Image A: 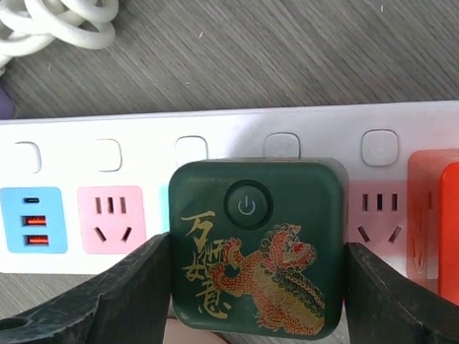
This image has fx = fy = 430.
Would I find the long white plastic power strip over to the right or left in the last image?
left
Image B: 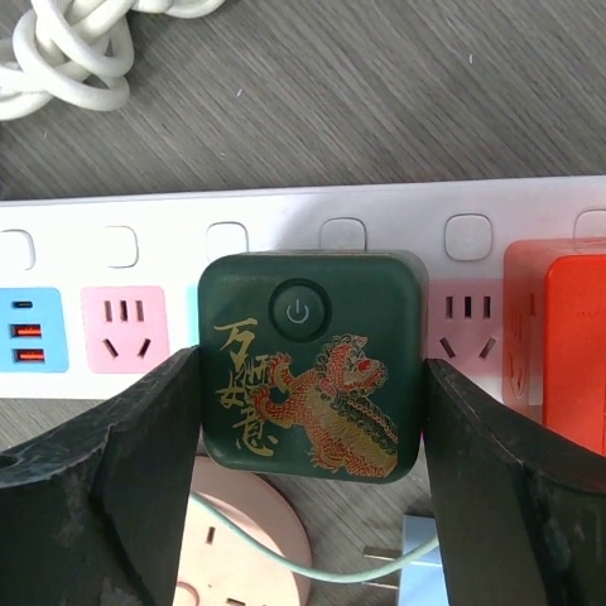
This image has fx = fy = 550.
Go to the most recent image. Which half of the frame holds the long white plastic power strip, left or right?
left
